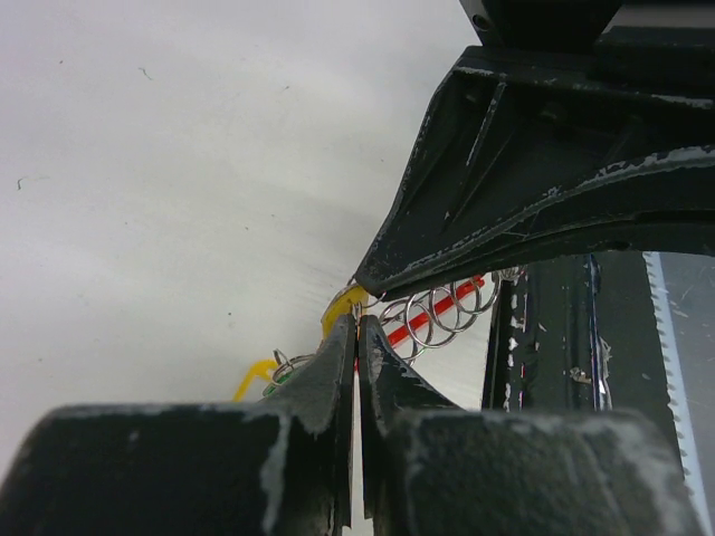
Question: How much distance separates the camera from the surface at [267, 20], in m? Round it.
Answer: The surface at [267, 20] sits about 0.43 m away.

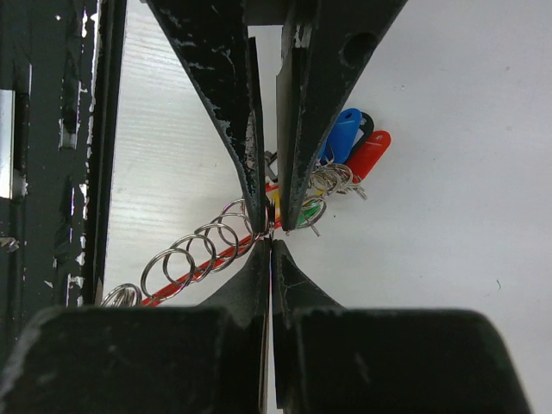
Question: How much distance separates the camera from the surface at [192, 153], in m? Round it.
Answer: The surface at [192, 153] sits about 0.23 m away.

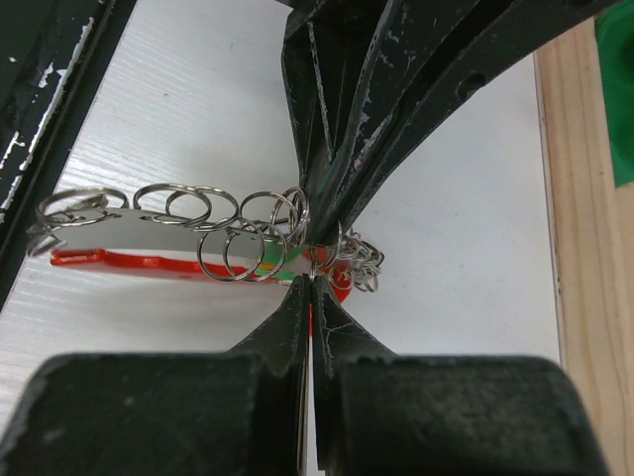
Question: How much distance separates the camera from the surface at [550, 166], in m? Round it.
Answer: The surface at [550, 166] sits about 0.38 m away.

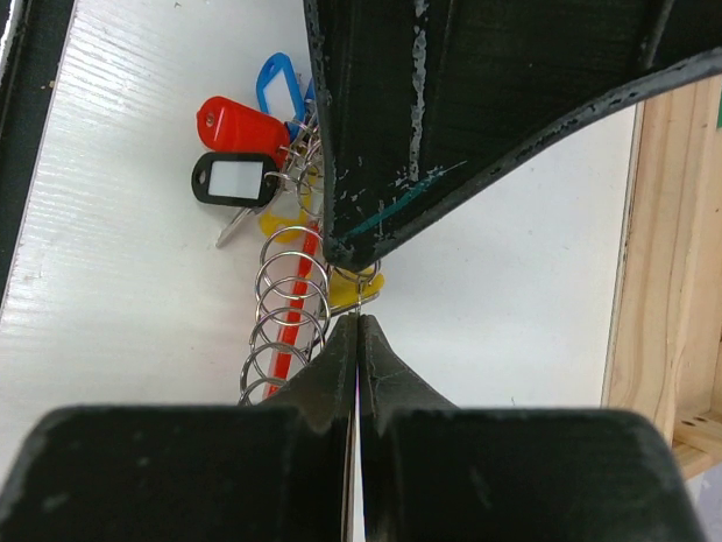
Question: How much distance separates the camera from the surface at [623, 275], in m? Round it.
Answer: The surface at [623, 275] sits about 0.38 m away.

